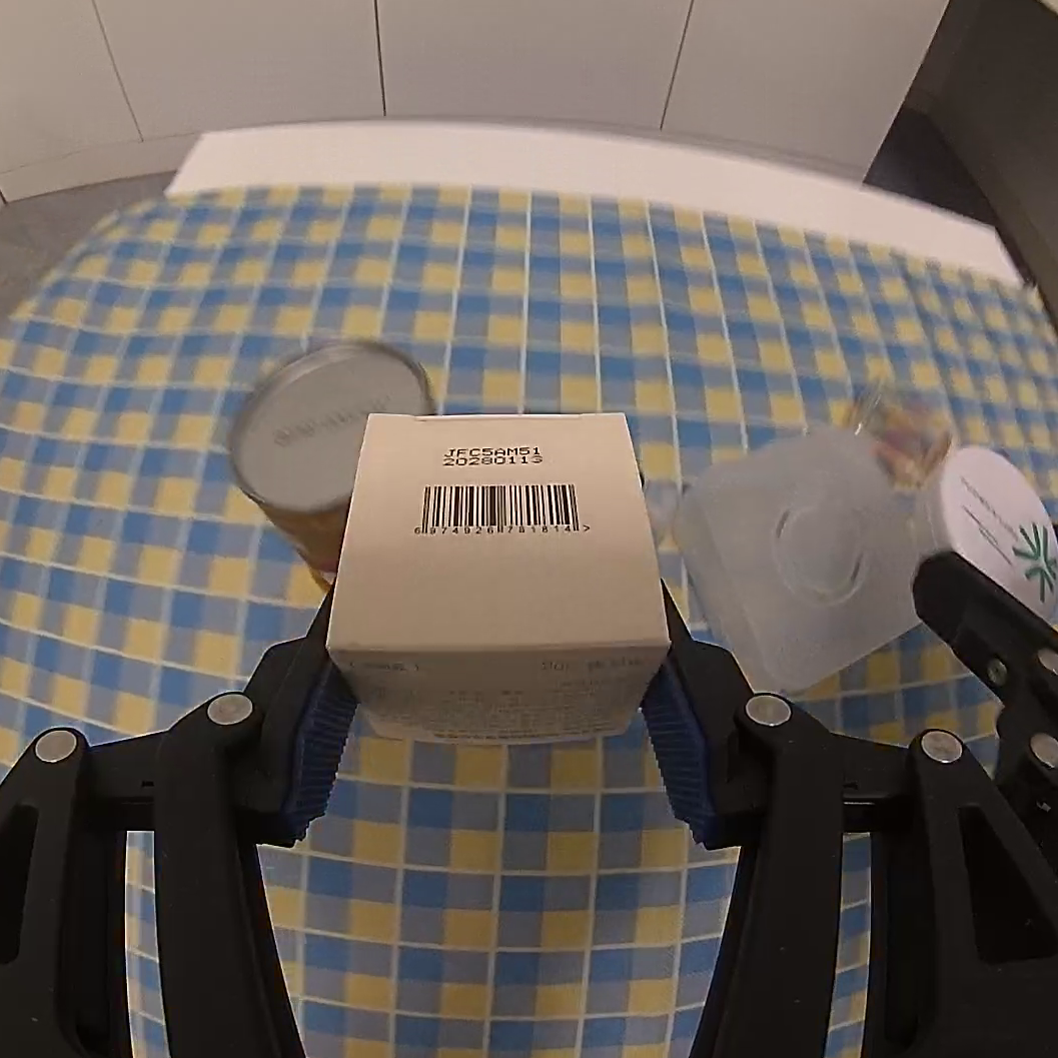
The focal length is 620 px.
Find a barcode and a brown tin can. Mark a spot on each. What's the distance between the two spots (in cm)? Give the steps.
Barcode: pixel (500, 507), depth ≈ 10.0 cm
Brown tin can: pixel (319, 451), depth ≈ 15.8 cm
Difference in the image plane ≈ 4.8 cm
Depth difference = 15.8 - 10.0 = 5.8 cm
Distance = sqrt(difference in the image plane^2 + depth difference^2) = sqrt(4.8^2 + 5.8^2) = 7.5 cm
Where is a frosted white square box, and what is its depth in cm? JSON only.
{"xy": [800, 552], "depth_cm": 16.9}
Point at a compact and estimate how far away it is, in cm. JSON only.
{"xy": [990, 516], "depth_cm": 12.7}
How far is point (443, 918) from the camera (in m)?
0.149
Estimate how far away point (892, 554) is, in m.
0.175
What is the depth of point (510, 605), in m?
0.089
